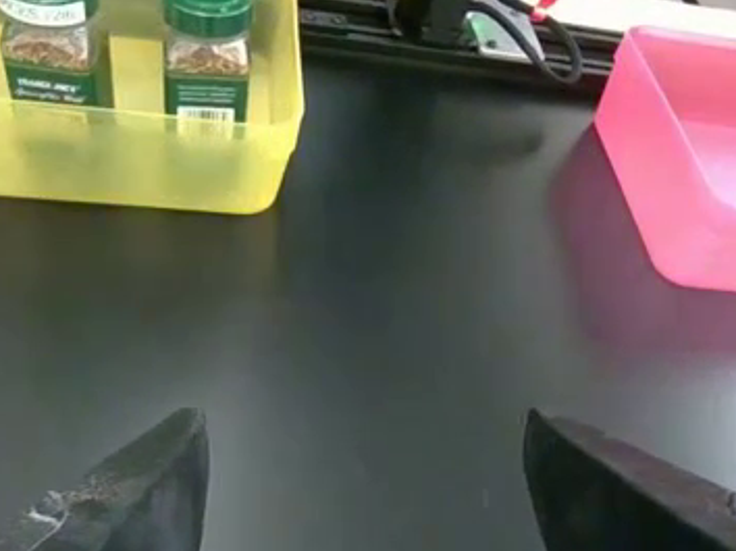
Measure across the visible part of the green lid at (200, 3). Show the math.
Actual size ≈ 4.0 cm
Edge pixels: (165, 3), (252, 3)
Apparent size = 252 - 165 = 87 px
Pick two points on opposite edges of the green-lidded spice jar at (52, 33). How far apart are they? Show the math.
Actual size ≈ 4.6 cm
Edge pixels: (1, 38), (103, 29)
Apparent size = √((103 - 1)² + (38 - 29)²) = 102 px
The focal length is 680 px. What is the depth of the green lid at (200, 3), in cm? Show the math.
Depth = focal length · actual size / apparent size = 680 · 4.0 / 87 = 31.3 cm
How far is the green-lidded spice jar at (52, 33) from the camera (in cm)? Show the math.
Depth = focal length · actual size / apparent size = 680 · 4.6 / 102 = 30.7 cm
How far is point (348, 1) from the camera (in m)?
0.510
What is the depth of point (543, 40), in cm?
51.9
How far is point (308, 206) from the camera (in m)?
0.397
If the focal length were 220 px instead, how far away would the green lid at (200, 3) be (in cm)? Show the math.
Depth = focal length · actual size / apparent size = 220 · 4.0 / 87 = 10.1 cm
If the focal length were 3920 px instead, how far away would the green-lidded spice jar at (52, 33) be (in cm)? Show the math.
Depth = focal length · actual size / apparent size = 3920 · 4.6 / 102 = 176.8 cm
